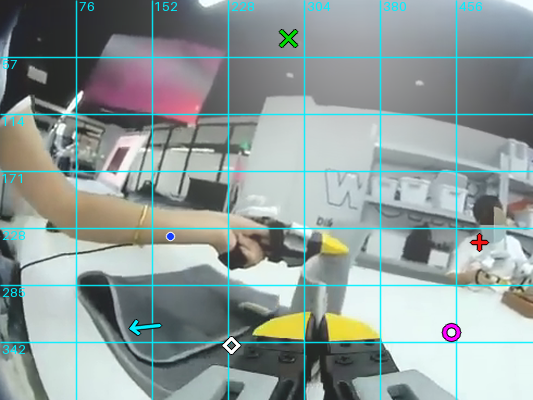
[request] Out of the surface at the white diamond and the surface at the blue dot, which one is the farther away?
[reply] The surface at the blue dot
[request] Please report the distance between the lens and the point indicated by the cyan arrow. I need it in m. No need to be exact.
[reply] 0.23 metres
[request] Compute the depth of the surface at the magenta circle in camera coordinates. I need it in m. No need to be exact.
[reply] 0.33 metres
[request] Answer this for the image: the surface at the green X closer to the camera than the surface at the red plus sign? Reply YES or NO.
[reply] NO
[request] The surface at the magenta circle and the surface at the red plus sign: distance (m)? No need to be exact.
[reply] 1.01 metres
